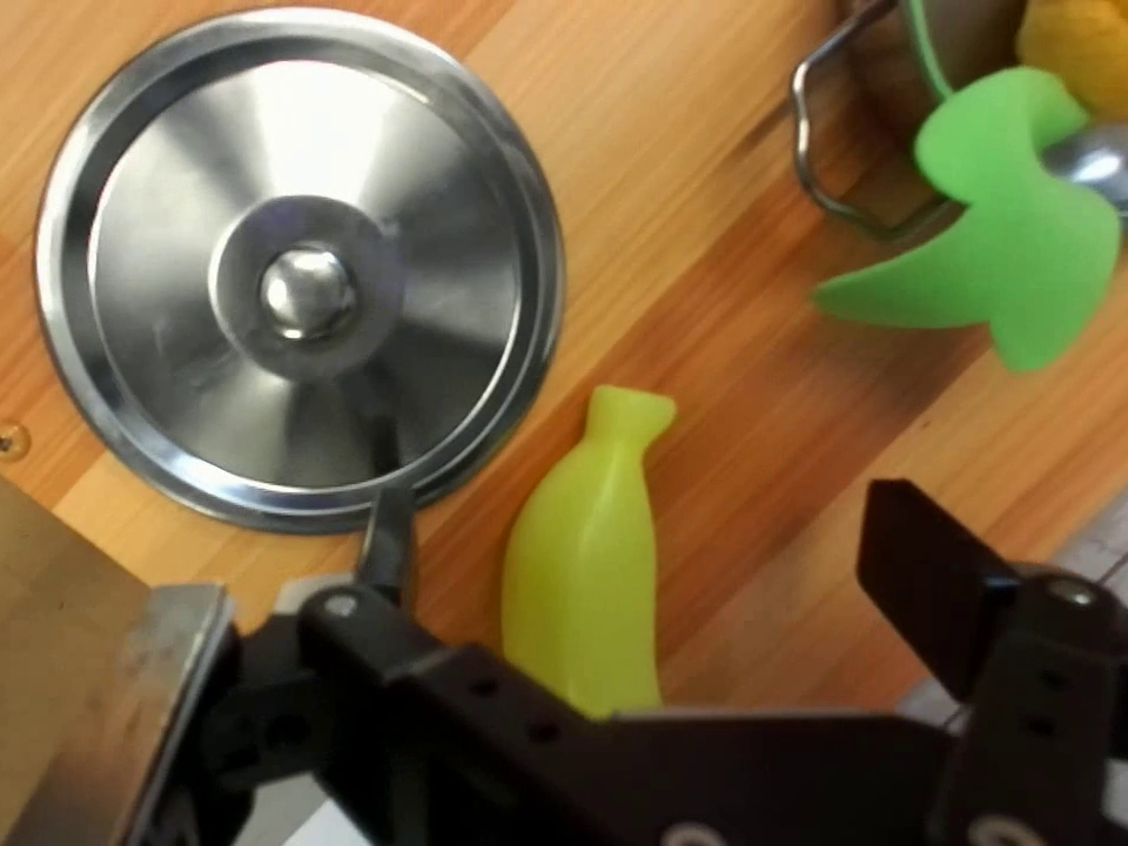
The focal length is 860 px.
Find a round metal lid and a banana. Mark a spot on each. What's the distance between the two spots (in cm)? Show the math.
Round metal lid: at (440, 223), depth: about 16.5 cm
Banana: at (581, 563), depth: about 16.7 cm
Difference across the image: about 7.1 cm
Depth difference = 16.7 - 16.5 = 0.2 cm
Straight-line distance = sqrt(difference across the image^2 + depth difference^2) = sqrt(7.1^2 + 0.2^2) = 7.1 cm
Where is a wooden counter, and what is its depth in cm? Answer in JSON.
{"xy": [724, 304], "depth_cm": 17.8}
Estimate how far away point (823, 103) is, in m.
0.169
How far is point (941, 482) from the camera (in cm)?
19.2
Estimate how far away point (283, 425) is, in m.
0.171
